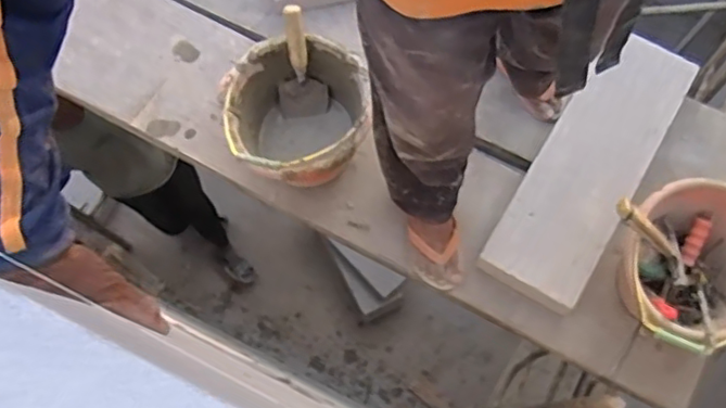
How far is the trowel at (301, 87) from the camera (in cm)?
124.2
